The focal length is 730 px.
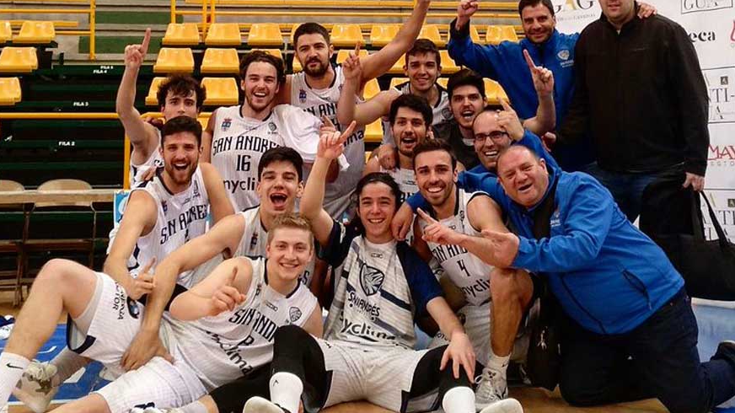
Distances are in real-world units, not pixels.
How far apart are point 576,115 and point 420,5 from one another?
1.10m

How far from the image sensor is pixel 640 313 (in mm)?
3129

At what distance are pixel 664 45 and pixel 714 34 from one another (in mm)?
2273

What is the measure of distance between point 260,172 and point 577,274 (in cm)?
154

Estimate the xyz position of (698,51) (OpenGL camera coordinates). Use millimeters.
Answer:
(2623, 1225, -5851)

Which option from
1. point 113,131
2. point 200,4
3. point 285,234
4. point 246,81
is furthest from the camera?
point 200,4

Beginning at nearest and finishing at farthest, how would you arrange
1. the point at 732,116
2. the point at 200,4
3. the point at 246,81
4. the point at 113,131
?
1. the point at 246,81
2. the point at 732,116
3. the point at 113,131
4. the point at 200,4

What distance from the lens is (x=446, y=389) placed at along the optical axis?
2.93m

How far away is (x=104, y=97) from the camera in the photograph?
897 cm

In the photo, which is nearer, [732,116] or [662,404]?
[662,404]

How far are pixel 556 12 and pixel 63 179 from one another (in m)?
5.19

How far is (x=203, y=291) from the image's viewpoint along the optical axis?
2987 mm

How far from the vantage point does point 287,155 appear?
3.46 meters

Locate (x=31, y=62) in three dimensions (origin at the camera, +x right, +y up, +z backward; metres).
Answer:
(-4.08, 1.74, -8.94)

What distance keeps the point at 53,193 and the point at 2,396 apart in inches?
137

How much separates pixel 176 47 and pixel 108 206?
2.77 meters

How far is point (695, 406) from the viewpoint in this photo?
3.06 metres

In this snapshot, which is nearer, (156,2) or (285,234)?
(285,234)

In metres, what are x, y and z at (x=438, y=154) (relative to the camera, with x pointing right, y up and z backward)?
(0.33, 0.24, -3.37)

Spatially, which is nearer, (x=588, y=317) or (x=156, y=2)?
(x=588, y=317)

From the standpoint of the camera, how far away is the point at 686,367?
10.1 ft

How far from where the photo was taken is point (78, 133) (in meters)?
8.51

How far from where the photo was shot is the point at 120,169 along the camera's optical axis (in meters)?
8.28
